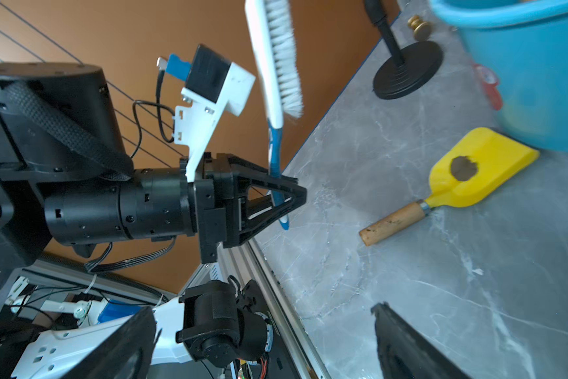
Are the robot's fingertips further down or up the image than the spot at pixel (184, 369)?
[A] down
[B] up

B

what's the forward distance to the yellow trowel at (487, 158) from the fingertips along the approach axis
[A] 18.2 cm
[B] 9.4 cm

A

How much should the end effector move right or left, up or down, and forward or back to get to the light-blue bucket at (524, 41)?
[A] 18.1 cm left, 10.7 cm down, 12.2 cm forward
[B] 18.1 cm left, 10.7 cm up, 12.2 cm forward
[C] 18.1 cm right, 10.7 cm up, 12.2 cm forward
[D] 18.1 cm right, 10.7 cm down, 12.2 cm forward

C

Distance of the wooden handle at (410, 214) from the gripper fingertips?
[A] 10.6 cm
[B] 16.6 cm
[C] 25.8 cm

C

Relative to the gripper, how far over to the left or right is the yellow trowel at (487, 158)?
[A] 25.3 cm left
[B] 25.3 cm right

B

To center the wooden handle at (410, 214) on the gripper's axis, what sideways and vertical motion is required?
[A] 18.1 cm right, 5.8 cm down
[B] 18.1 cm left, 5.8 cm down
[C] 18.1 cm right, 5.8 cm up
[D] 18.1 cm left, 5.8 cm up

A

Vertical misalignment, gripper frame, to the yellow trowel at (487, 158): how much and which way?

0.8 cm up

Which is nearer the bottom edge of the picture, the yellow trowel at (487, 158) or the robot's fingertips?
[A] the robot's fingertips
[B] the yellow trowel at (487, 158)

A

